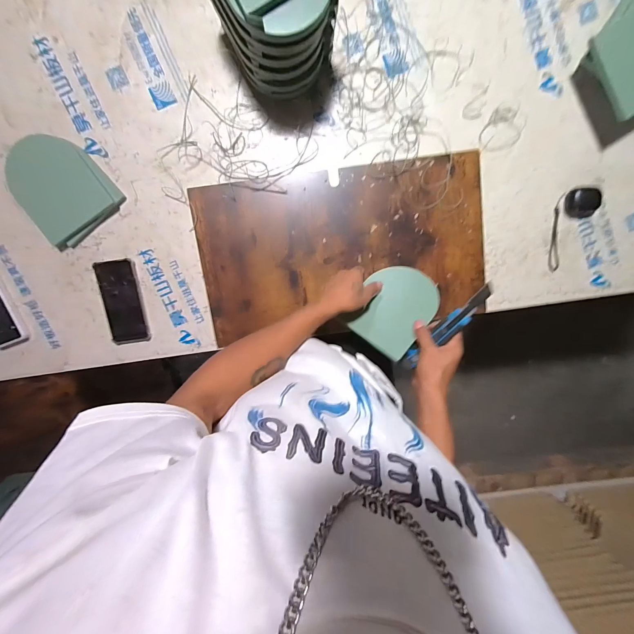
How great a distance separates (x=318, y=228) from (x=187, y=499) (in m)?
0.514

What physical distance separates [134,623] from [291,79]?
65.8 cm

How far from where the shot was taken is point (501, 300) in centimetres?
63.9

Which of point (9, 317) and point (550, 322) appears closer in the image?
point (9, 317)

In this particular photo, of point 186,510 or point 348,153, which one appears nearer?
point 186,510

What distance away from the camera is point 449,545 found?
0.661 feet

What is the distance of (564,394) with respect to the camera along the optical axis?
1594 mm

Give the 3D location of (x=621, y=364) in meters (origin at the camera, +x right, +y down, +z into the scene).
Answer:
(1.571, 0.246, 1.552)

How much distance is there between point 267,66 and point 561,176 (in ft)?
1.950

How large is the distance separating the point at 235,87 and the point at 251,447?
0.623 meters

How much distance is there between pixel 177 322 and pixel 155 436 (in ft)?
1.358

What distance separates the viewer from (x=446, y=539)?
8.03 inches

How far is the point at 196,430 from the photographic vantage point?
0.273 meters

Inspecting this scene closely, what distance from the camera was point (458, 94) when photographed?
565 mm

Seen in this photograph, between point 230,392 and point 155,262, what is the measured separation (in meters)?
0.359

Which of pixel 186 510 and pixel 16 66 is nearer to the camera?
pixel 186 510

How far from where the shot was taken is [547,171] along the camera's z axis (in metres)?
0.600

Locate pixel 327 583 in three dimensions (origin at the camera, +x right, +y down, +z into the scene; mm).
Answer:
(6, 142, 160)

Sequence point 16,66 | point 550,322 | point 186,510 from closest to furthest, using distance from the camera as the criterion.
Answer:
1. point 186,510
2. point 16,66
3. point 550,322

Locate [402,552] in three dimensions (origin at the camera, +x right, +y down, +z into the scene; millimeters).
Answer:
(54, 147, 188)

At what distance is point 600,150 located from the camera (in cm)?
59.3

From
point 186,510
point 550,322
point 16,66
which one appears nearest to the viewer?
point 186,510

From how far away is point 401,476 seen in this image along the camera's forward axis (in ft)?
0.782
